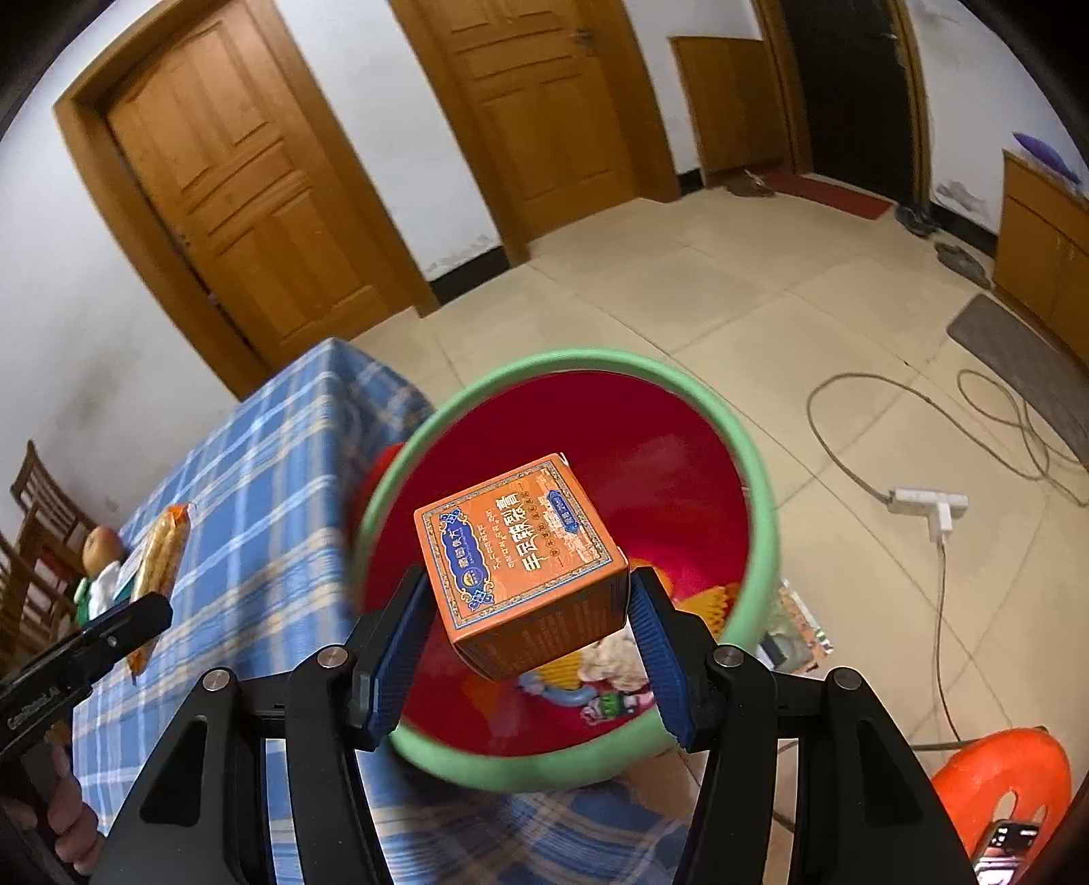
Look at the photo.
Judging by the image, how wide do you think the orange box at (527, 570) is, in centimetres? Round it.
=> Approximately 5 centimetres.
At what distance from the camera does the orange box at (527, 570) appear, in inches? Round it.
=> Estimated at 4 inches.
